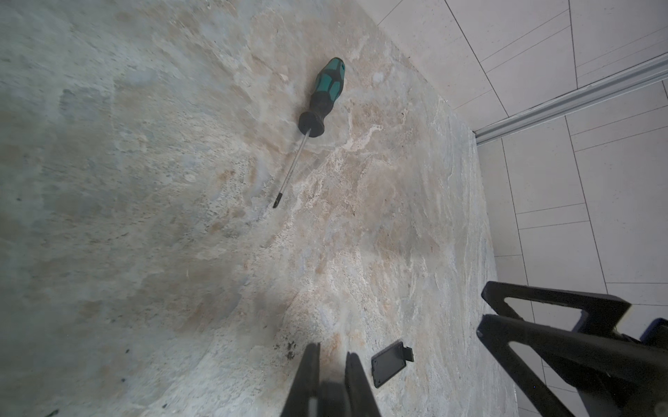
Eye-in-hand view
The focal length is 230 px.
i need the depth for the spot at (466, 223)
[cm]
47.0 cm.

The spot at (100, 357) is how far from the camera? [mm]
It's about 105 mm away.

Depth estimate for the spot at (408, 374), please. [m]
Somewhere near 0.261 m.

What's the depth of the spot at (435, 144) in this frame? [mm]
Looks like 422 mm.

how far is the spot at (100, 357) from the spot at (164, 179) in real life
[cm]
Approximately 8.5 cm.

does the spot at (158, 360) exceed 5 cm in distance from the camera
yep

